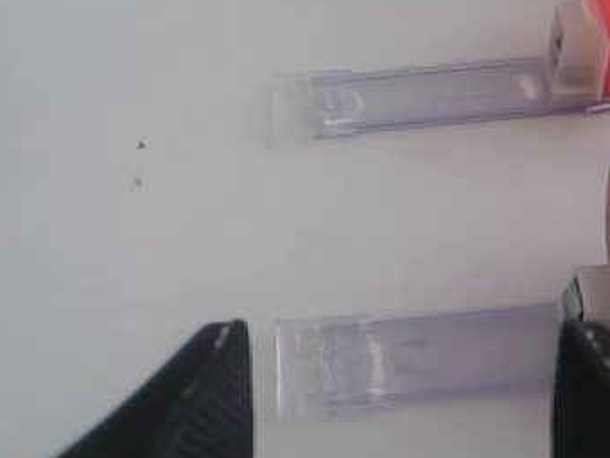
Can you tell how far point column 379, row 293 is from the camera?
Roughly 13.7 inches.
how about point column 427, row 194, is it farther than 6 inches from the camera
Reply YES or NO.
YES.
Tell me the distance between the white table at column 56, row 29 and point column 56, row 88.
Roughly 1.6 inches.
